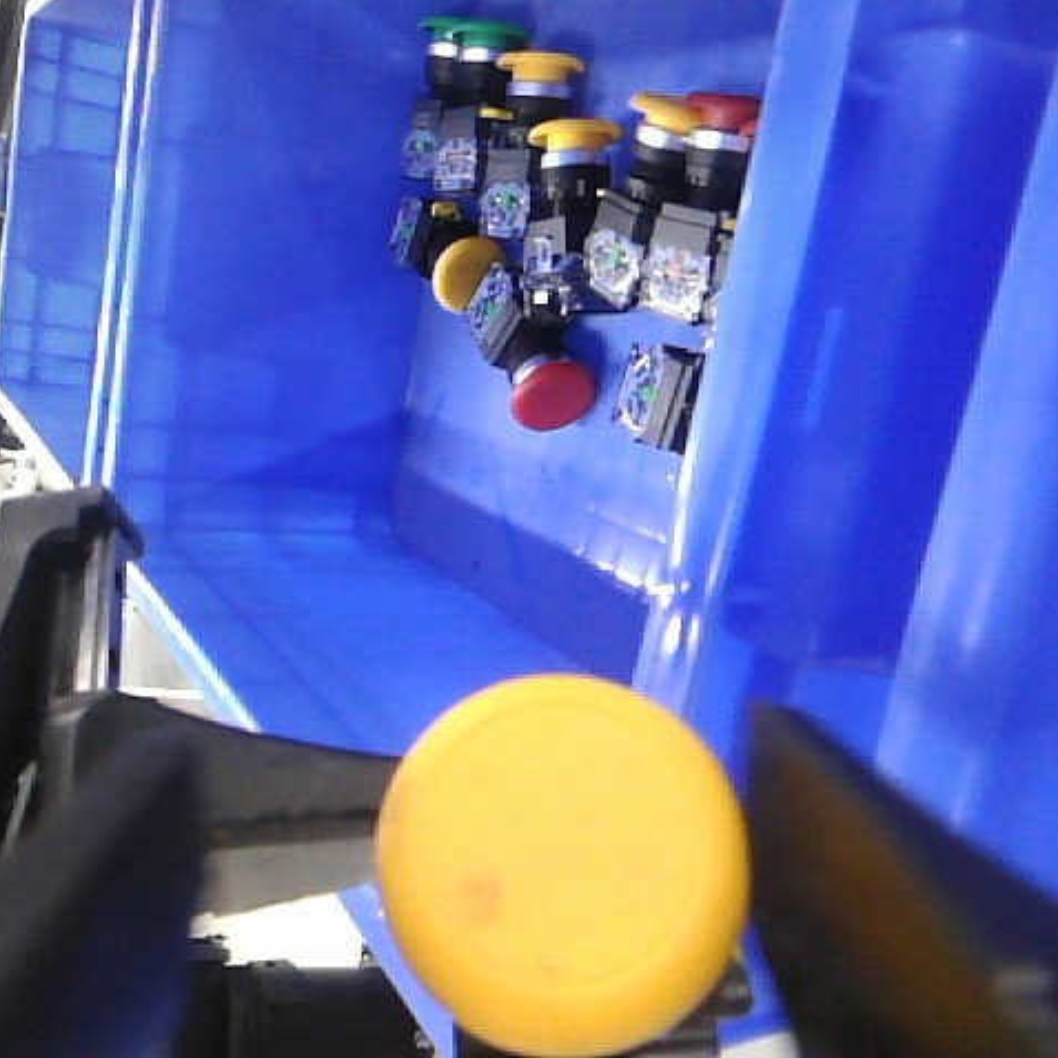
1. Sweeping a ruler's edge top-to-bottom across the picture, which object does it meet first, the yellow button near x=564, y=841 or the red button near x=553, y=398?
The red button.
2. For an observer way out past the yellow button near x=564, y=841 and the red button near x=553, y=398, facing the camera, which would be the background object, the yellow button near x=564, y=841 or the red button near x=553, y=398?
The yellow button.
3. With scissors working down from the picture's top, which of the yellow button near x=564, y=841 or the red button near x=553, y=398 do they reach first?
The red button.
